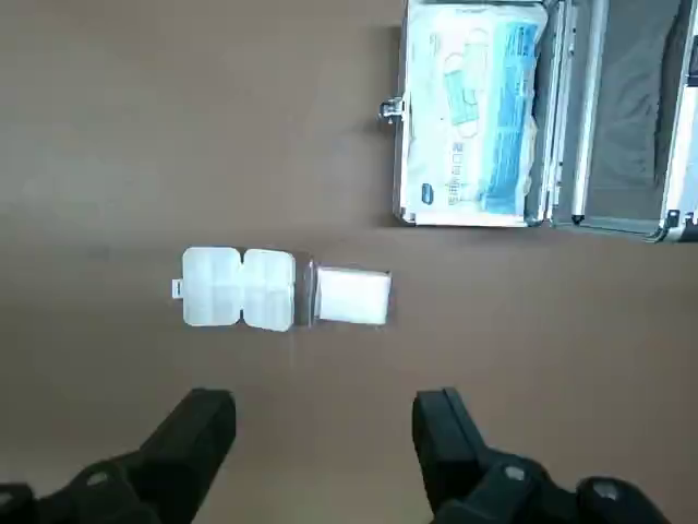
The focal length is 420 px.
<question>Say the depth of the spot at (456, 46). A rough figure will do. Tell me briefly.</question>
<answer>About 456 mm.</answer>
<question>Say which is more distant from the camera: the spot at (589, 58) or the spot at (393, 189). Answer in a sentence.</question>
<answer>I'd go with the spot at (393, 189).</answer>
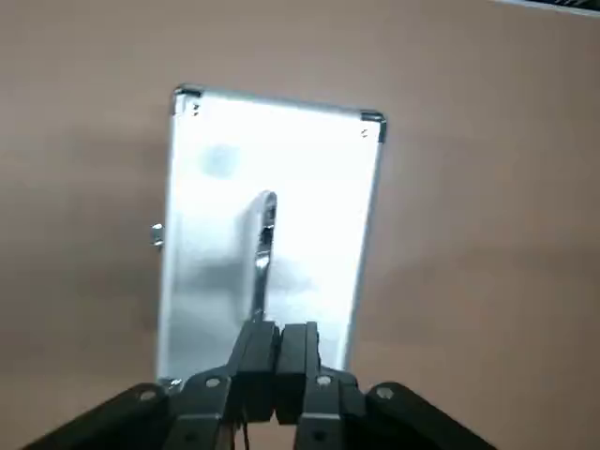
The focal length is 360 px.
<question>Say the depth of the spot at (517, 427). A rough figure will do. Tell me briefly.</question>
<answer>About 504 mm.</answer>
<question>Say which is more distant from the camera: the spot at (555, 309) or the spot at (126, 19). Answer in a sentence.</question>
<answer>I'd go with the spot at (555, 309).</answer>
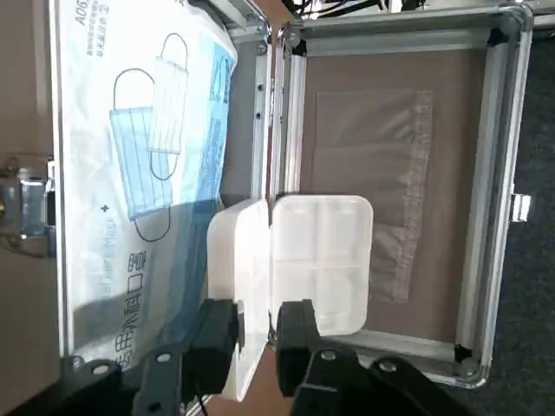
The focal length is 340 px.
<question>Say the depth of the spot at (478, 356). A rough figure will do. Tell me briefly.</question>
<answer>About 230 mm.</answer>
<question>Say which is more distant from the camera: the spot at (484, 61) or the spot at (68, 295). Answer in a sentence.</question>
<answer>I'd go with the spot at (484, 61).</answer>
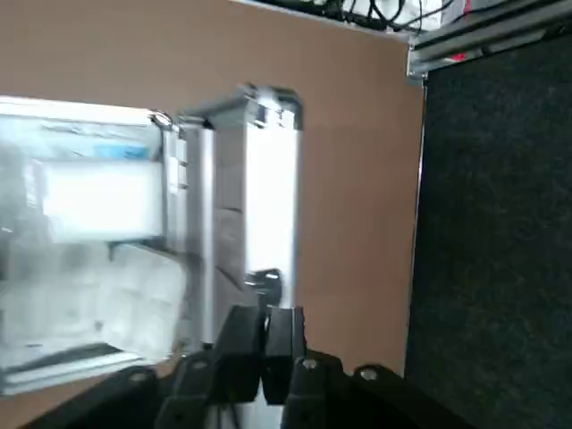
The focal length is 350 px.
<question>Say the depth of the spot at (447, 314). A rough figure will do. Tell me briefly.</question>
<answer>About 662 mm.</answer>
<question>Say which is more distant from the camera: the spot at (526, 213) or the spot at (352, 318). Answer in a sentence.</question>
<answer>I'd go with the spot at (352, 318).</answer>
